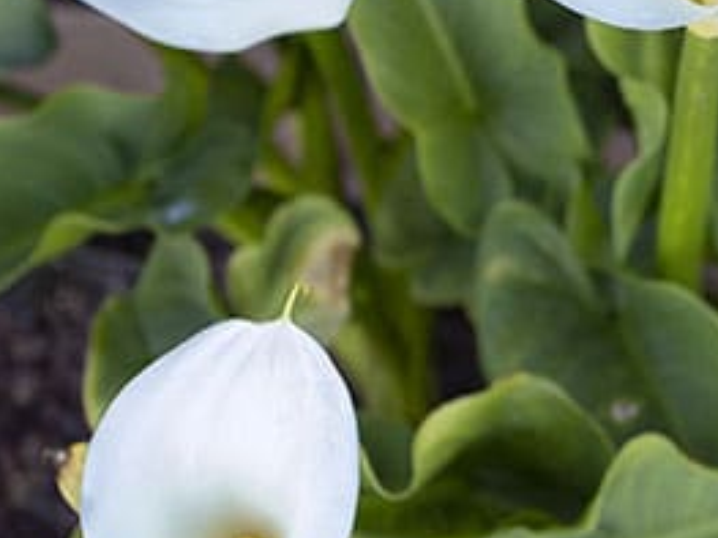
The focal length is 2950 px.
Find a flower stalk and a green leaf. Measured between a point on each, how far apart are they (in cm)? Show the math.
Flower stalk: at (689, 159), depth ≈ 112.4 cm
Green leaf: at (25, 217), depth ≈ 122.4 cm
Offset across the image ≈ 27.6 cm
Depth offset = 122.4 - 112.4 = 10.0 cm
Straight-line distance = √(offset across the image² + depth offset²) = √(27.6² + 10.0²) = 29.4 cm
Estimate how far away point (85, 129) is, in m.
1.25
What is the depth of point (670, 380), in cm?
120.2
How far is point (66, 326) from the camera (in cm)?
162.2
